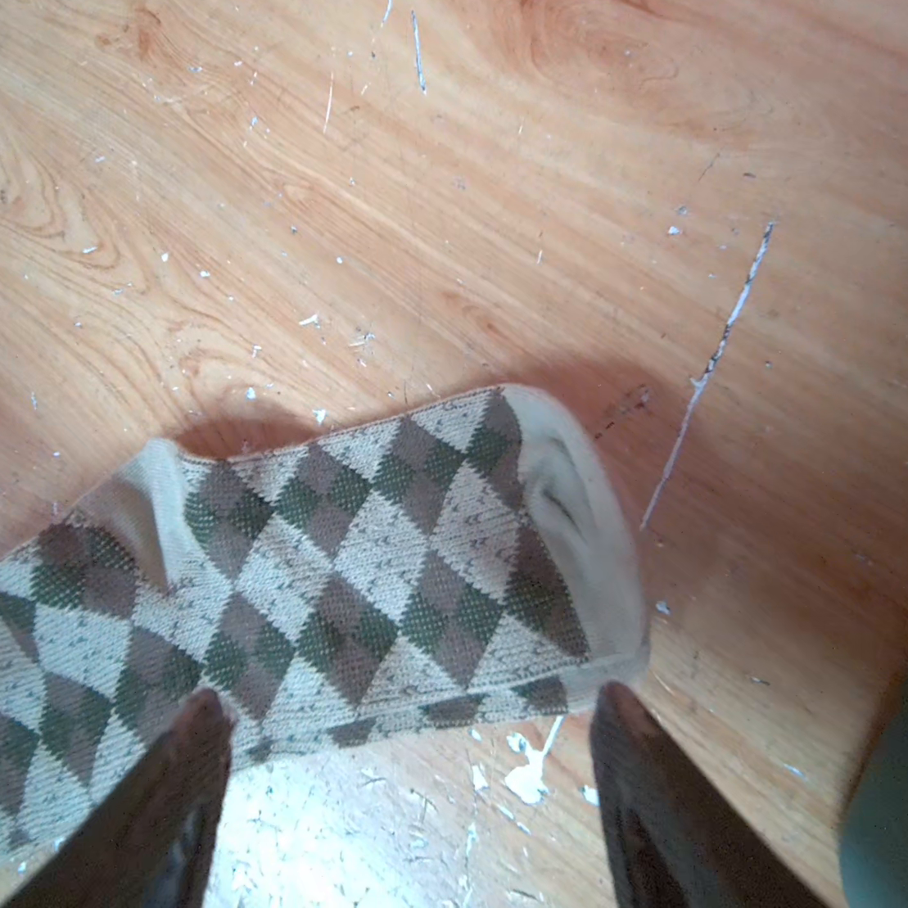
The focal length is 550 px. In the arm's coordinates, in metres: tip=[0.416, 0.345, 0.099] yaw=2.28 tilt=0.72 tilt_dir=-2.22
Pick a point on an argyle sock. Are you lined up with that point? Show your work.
Argyle sock: at (390, 578)
Spot straight below the gripper: (453, 643)
Gap right in the image ≈ -0.019 m
Gap up in the image ≈ 0.018 m
Image right, in the arm's axes = (cos(yaw), sin(yaw)) = (cos(2.28), sin(2.28)) = (-0.651, 0.759)
Image up, in the arm's axes = (-sin(yaw), cos(yaw)) = (-0.759, -0.651)
Move = gap right × image right + gap up × image up = -0.019 × (-0.651, 0.759) + 0.018 × (-0.759, -0.651) = (-0.001, -0.026) m
New position = tip + move = (0.416, 0.345) + (-0.001, -0.026) = (0.415, 0.319) m
Distance to move = √((-0.001)² + (-0.026)²) = 0.026 m
Lined up (within 0.02 m)? 0.026 ≥ 0.02, so no
